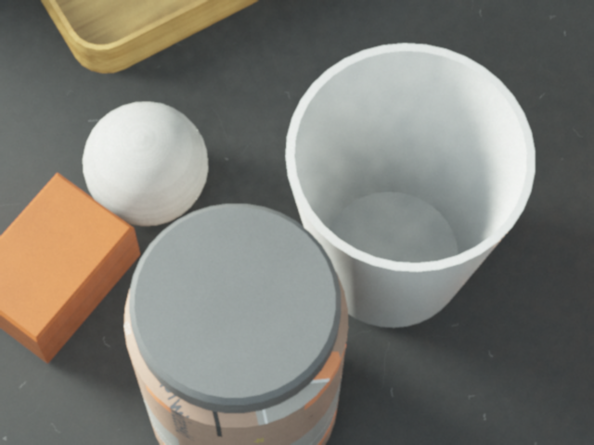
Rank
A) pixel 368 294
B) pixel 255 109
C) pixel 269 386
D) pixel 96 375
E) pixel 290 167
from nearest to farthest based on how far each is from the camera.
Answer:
pixel 269 386 < pixel 290 167 < pixel 368 294 < pixel 96 375 < pixel 255 109

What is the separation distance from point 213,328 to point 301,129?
96 mm

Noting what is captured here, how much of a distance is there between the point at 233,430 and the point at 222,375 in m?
0.03

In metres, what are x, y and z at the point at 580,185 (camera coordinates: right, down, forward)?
(0.125, -0.016, 0.677)

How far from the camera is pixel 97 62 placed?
0.69 m

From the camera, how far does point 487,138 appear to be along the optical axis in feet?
1.96

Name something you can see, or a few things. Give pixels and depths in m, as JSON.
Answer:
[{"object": "cup", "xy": [407, 175], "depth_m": 0.657}, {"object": "block", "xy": [59, 265], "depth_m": 0.625}]

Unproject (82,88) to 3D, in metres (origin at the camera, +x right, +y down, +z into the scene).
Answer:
(-0.097, -0.060, 0.692)

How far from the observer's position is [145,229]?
0.67 m

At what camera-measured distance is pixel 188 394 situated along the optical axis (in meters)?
0.51

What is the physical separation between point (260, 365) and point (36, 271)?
0.499 ft

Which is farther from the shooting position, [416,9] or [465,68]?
[416,9]

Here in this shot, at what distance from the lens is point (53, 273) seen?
2.047 ft

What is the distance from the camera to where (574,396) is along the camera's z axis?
2.108 feet

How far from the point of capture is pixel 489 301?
2.156 feet

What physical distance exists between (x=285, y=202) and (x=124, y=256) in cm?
7.6

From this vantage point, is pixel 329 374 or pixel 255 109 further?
pixel 255 109

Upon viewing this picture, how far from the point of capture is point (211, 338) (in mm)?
510
